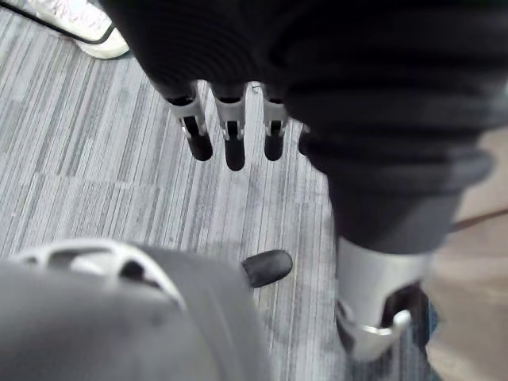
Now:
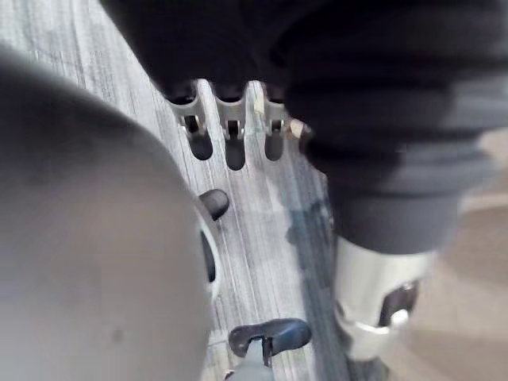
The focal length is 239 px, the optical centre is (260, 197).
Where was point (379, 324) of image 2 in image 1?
on the gripper
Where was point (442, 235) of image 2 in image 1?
on the gripper
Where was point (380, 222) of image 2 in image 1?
on the gripper
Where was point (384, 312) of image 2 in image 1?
on the gripper
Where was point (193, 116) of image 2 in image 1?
on the gripper
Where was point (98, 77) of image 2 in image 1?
hidden
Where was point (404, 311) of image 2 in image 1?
on the gripper
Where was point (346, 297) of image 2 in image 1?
on the gripper
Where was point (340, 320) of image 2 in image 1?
on the gripper
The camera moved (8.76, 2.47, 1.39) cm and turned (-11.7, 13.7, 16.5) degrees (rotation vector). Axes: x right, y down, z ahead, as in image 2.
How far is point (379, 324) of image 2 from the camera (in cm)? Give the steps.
Same point in image 1: it moves with the camera, so can't triangulate
Estimated depth ~ 7.8 cm
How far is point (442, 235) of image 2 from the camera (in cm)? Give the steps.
Same point in image 1: it moves with the camera, so can't triangulate
Estimated depth ~ 6.2 cm
